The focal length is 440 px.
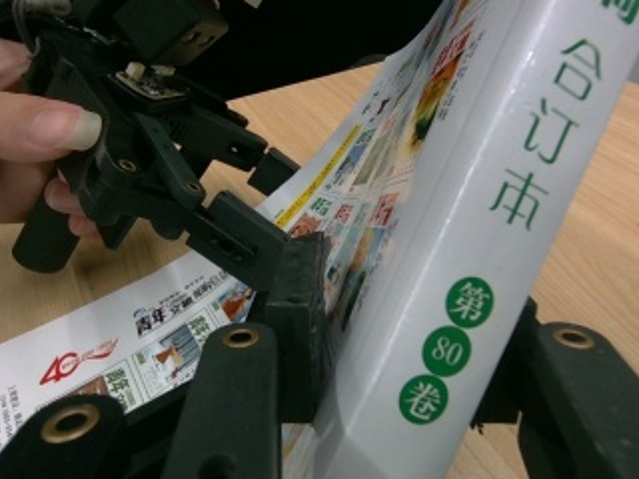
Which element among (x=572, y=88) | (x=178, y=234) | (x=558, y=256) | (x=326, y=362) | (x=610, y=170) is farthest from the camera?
(x=610, y=170)

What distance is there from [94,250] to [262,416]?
0.795 ft

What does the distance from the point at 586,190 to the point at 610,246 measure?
5.4 cm

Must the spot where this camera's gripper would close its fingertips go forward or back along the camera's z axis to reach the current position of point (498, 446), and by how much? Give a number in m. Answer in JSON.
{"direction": "forward", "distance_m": 0.057}

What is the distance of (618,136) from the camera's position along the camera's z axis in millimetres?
331

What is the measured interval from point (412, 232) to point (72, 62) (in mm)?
153

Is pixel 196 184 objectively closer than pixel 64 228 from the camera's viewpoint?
Yes

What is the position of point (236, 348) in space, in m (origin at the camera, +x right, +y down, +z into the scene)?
(-0.013, 0.017, 0.068)

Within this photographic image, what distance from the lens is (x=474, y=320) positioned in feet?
0.19

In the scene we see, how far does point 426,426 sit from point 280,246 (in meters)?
0.11

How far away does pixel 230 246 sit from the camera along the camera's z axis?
0.16 metres

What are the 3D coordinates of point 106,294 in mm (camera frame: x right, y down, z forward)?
(-112, 29, 236)

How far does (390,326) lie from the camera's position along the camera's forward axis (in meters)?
0.06

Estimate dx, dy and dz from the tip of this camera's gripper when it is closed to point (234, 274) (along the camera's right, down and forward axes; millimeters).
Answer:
(-46, 7, 54)

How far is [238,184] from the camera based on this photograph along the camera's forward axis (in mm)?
299

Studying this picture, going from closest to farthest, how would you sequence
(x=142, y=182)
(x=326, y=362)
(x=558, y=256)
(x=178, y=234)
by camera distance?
(x=326, y=362) → (x=142, y=182) → (x=178, y=234) → (x=558, y=256)

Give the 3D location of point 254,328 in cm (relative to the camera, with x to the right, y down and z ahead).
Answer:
(-1.1, 1.5, 7.2)

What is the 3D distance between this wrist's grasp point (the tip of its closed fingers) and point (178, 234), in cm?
9.1

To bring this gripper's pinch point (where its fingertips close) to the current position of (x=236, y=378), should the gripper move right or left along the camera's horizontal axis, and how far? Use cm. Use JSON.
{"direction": "left", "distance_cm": 2.6}

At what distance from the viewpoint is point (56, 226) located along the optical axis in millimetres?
209

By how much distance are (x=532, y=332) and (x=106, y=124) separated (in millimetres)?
144

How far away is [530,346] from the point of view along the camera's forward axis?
2.71 inches

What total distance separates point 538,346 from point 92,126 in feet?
0.49

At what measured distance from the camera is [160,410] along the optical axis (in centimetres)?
6.6

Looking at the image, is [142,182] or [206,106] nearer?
[142,182]

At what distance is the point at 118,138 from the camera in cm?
15.1

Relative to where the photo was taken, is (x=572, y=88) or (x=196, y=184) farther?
(x=196, y=184)
